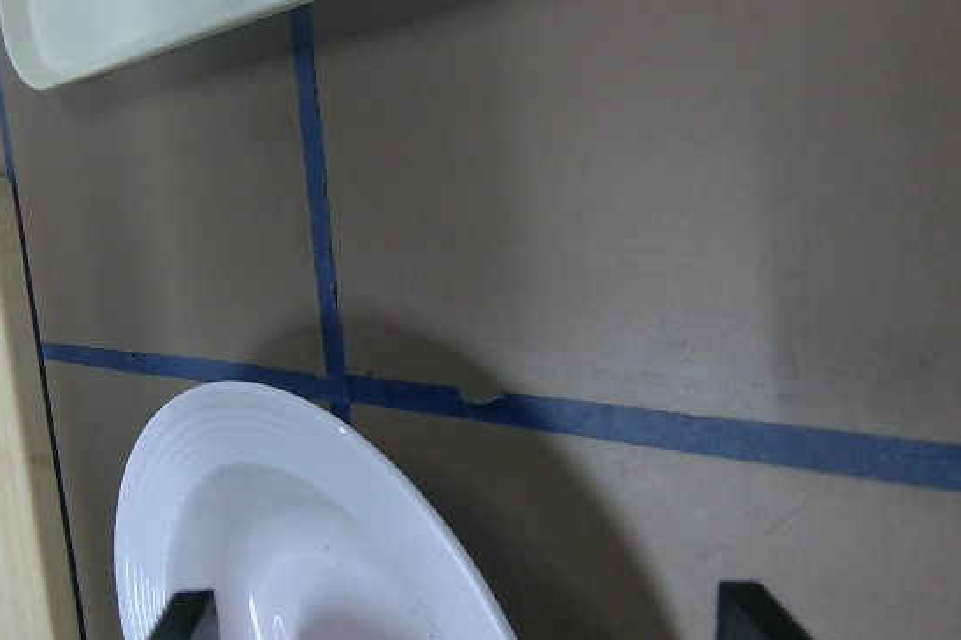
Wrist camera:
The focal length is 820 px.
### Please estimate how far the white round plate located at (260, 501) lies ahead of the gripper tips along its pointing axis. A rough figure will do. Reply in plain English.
13 cm more.

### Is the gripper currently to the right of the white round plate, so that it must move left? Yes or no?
Yes

